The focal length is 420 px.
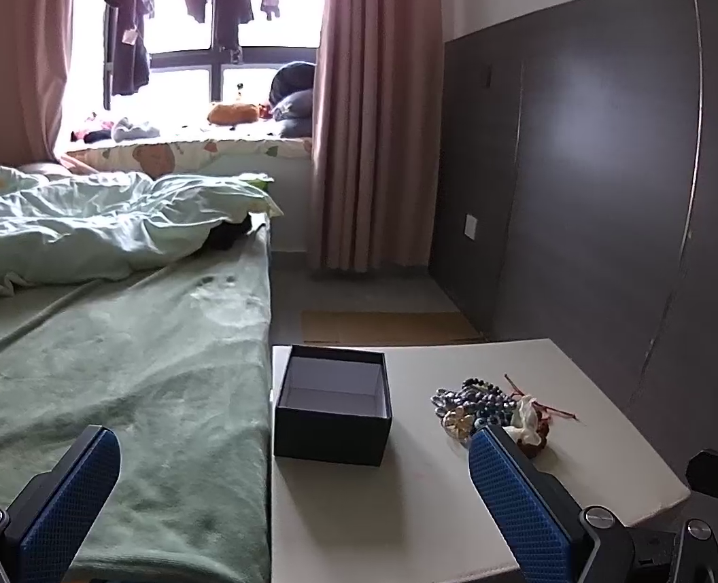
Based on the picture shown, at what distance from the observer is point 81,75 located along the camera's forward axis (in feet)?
6.369

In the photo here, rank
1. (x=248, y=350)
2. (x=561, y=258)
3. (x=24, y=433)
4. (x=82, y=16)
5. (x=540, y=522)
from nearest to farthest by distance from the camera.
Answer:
(x=540, y=522)
(x=24, y=433)
(x=248, y=350)
(x=561, y=258)
(x=82, y=16)

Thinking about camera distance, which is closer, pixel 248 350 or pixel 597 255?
pixel 248 350

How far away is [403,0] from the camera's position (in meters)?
1.561

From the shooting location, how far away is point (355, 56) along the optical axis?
5.225 feet

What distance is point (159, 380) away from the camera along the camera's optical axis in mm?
444

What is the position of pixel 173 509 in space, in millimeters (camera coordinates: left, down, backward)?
(147, 182, -286)

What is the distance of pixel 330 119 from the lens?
169.7 centimetres

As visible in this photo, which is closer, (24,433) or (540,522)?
(540,522)

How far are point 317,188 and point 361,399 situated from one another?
1523 millimetres

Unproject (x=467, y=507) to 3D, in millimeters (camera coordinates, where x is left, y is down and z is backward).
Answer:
(-103, 188, -328)

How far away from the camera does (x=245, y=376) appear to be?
491 millimetres

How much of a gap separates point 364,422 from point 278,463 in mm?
89

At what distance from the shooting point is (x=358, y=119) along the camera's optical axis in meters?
1.707

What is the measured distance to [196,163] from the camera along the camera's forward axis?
69.86 inches

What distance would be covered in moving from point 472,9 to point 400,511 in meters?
1.891

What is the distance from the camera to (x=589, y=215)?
38.11 inches

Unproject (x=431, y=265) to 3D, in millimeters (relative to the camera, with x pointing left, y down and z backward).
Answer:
(-369, -132, -2104)

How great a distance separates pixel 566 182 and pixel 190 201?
1.003 meters

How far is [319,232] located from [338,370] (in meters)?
1.488

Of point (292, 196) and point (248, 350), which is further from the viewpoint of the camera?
point (292, 196)

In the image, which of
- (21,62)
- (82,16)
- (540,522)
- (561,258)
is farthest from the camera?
(82,16)

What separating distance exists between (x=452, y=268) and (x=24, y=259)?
63.94 inches
